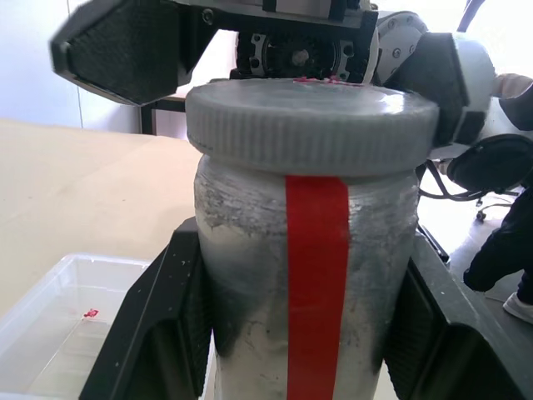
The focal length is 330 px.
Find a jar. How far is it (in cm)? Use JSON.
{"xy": [306, 283], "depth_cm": 5.8}
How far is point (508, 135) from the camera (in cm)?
26.0
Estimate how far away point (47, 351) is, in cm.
19.8
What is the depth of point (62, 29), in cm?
6.7
